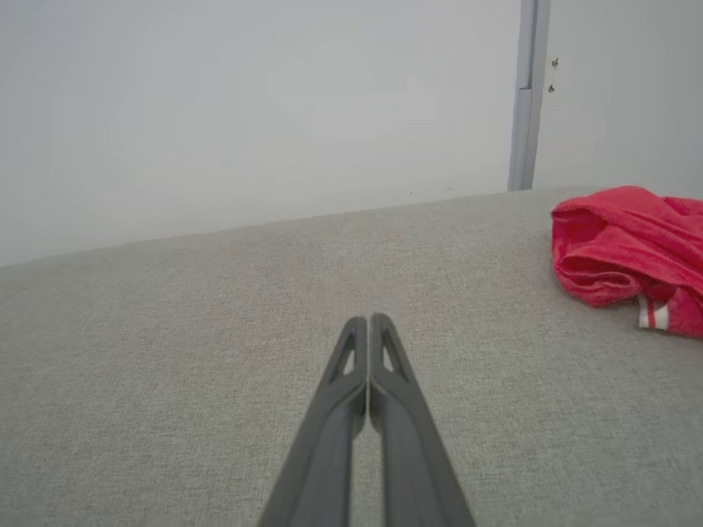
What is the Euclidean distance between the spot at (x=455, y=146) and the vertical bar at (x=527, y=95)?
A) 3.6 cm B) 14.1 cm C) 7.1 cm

B

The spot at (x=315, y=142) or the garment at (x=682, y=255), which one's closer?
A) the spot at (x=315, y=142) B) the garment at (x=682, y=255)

B

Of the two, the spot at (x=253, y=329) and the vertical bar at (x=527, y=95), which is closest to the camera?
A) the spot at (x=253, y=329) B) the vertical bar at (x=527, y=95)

A

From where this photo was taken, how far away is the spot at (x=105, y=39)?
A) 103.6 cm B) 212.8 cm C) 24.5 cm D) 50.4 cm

D

